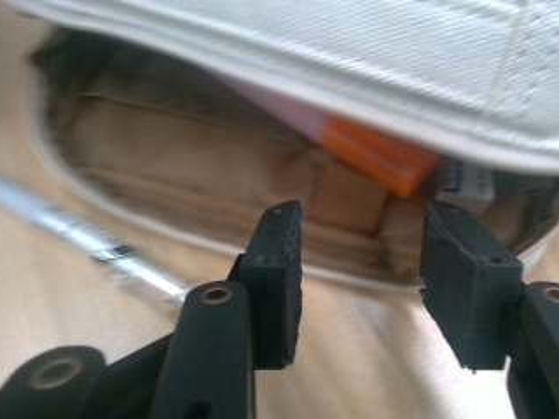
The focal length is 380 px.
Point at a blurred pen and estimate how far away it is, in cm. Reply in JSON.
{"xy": [65, 227], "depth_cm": 14.6}
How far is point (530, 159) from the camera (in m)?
0.09
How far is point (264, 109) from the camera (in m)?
0.16
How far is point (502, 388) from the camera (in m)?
0.12
